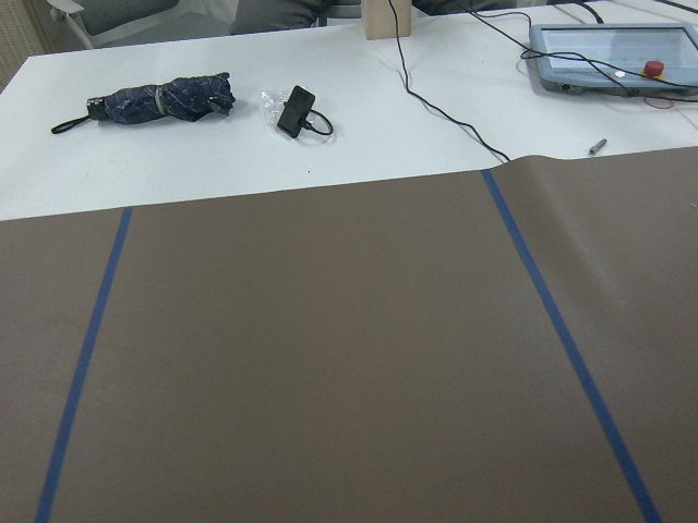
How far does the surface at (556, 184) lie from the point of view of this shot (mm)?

544 millimeters

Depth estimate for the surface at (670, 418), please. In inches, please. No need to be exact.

14 inches

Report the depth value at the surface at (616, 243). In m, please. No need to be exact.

0.49 meters

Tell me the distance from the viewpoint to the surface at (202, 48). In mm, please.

1072 millimeters

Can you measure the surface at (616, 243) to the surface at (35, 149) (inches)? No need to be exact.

34 inches

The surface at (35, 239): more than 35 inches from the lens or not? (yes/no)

no

